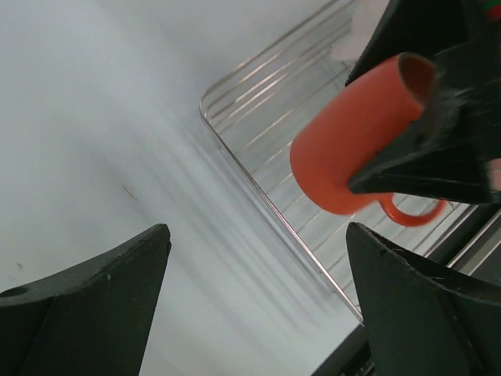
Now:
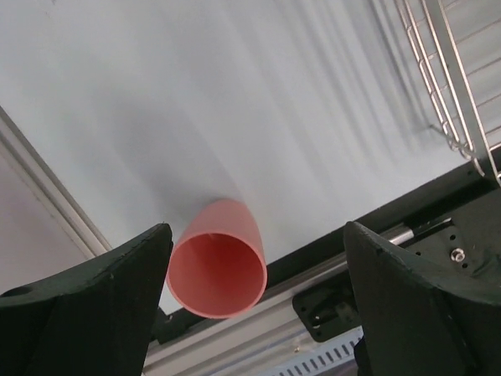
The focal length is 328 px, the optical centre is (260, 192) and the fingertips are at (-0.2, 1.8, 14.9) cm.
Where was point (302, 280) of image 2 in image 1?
out of view
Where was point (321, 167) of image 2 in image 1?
[260, 345]
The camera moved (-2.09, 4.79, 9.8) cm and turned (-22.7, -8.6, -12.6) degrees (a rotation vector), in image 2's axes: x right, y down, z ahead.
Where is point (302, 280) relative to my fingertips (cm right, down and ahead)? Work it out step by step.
Match in image 1: out of view, so can't triangulate
Depth by eye ≈ 36.9 cm
Right of the camera = (x - centre x) × depth / focal length = (302 - 260) × 36.9 / 328 = 4.7 cm
Down from the camera = (y - centre y) × depth / focal length = (280 - 192) × 36.9 / 328 = 9.9 cm
Offset = (right, down, depth) - fingertips = (4.7, 9.9, 36.9) - (-0.2, 1.8, 14.9) = (4.9, 8.1, 22.0) cm
Between the fingers? no
